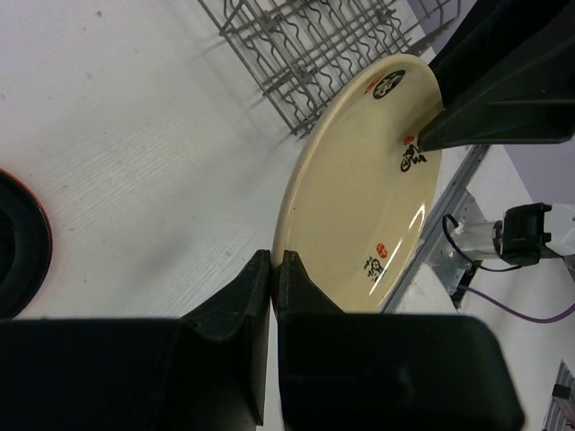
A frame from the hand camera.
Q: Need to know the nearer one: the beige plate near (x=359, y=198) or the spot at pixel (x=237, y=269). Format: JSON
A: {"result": "beige plate near (x=359, y=198)"}
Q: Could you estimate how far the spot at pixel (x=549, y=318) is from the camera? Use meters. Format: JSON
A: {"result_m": 0.806}
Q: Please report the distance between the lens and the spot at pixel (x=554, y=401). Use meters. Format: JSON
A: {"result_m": 0.773}
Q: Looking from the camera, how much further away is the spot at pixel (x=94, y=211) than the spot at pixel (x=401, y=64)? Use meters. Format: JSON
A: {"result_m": 0.186}
